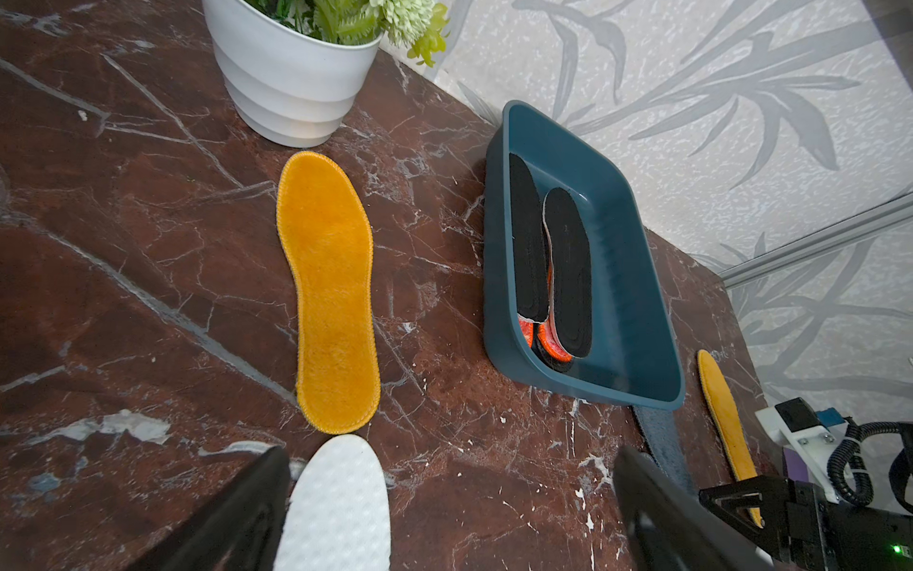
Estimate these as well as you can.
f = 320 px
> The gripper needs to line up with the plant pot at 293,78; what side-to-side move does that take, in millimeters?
Left by 118 millimeters
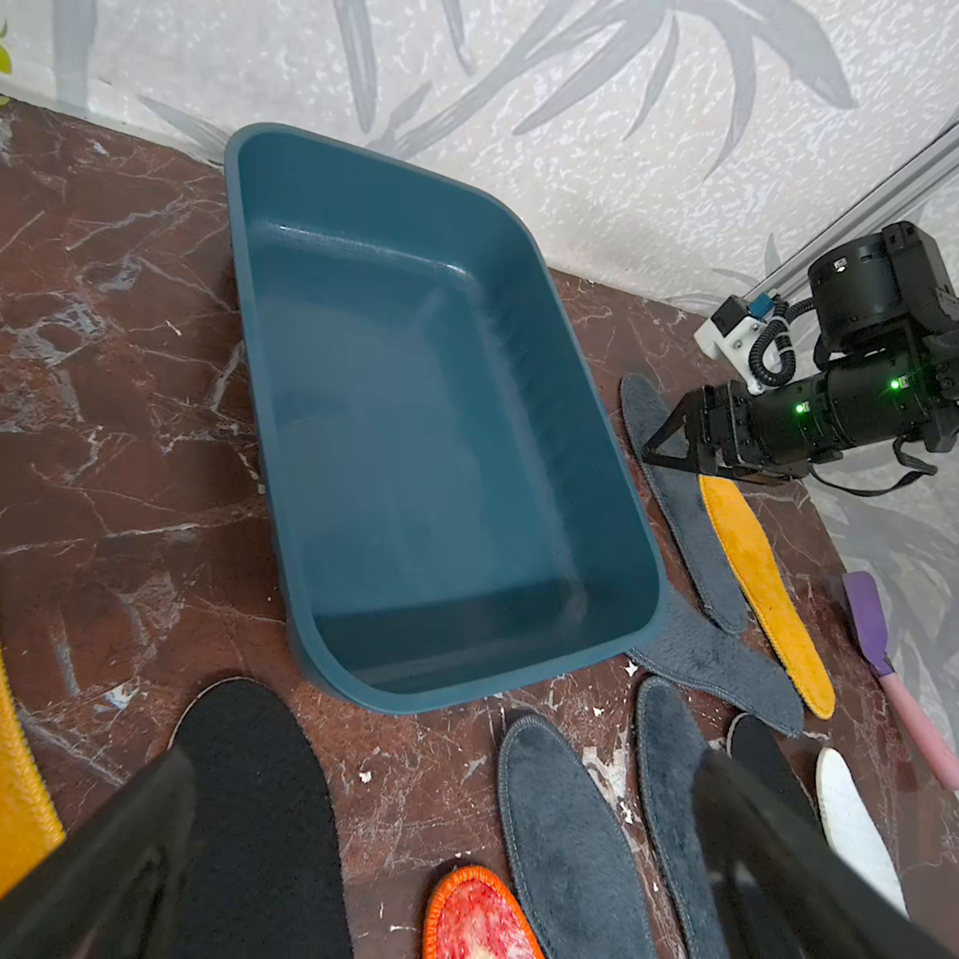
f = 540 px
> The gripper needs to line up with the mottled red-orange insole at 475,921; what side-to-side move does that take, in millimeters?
Right by 14 millimeters
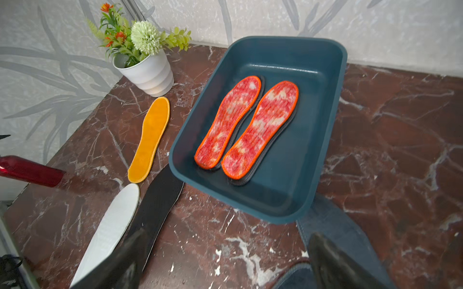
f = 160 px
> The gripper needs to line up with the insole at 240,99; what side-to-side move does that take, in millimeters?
Right by 30 millimeters
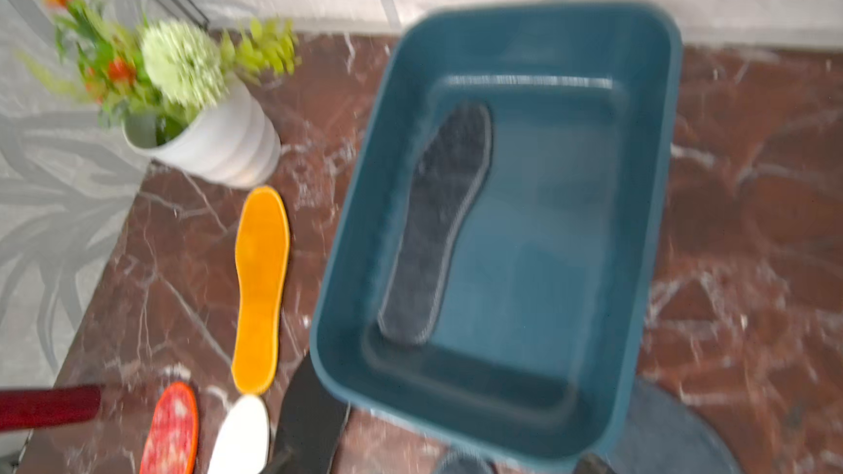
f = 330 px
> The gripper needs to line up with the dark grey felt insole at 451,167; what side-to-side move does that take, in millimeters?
Right by 17 millimeters
